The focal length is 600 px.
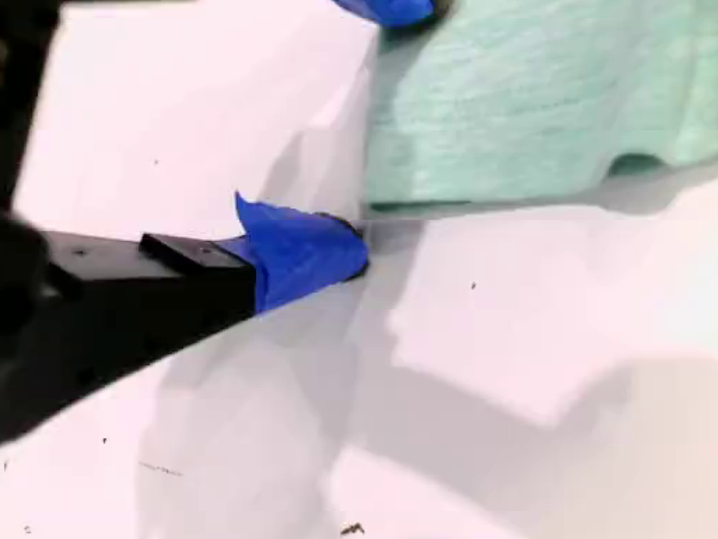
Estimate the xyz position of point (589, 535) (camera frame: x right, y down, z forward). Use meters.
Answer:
(0.035, 0.044, 0.091)

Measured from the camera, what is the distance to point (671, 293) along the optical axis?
89 mm

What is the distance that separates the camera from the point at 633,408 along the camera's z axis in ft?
0.29

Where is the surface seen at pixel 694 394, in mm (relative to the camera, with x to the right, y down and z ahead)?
(48, 20, 84)

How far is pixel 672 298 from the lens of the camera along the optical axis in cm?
8.9

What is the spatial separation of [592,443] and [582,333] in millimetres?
19

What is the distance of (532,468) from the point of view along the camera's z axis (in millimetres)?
99

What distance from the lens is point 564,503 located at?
94 mm

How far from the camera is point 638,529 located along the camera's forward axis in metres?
0.09

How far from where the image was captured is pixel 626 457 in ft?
0.29

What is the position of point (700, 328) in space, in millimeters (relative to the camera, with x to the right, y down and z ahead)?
(50, 9, 85)

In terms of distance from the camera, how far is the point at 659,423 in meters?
0.09

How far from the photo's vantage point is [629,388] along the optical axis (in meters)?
0.09
